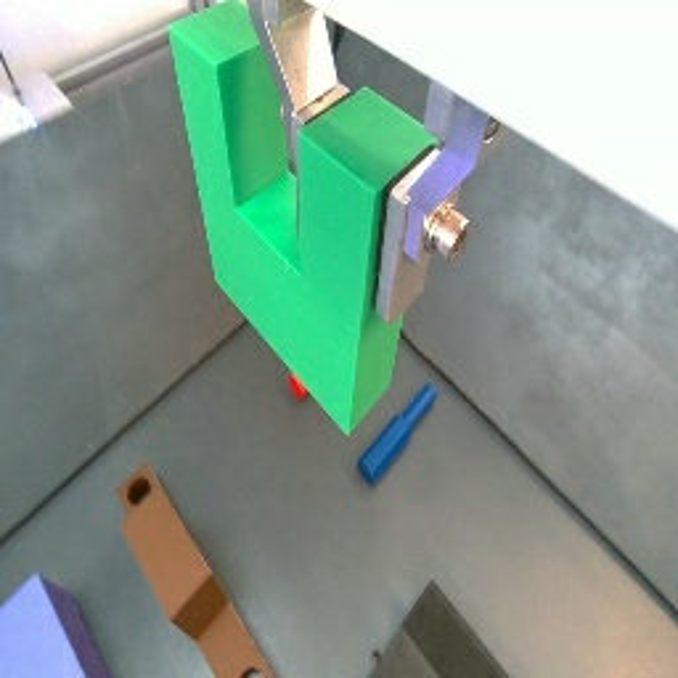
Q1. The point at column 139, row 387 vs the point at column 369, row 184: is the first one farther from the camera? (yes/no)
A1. Yes.

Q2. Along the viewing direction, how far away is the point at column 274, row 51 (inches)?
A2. In camera coordinates, the point at column 274, row 51 has a depth of 4.7 inches.

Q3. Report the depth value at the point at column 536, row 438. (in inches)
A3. The camera is separated from the point at column 536, row 438 by 15.8 inches.

